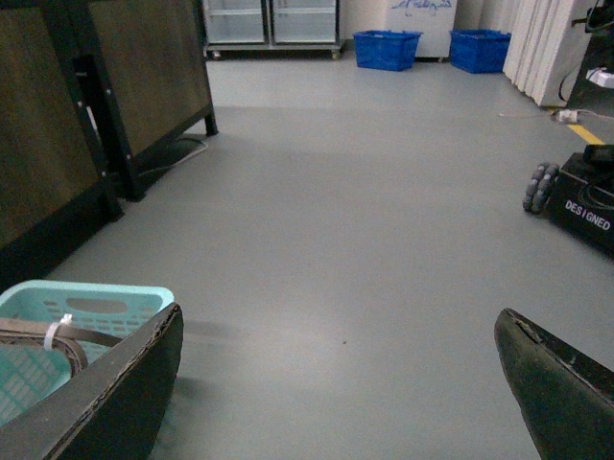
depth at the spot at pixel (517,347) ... 3 in
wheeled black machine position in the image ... (581,197)
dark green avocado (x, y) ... not in this picture
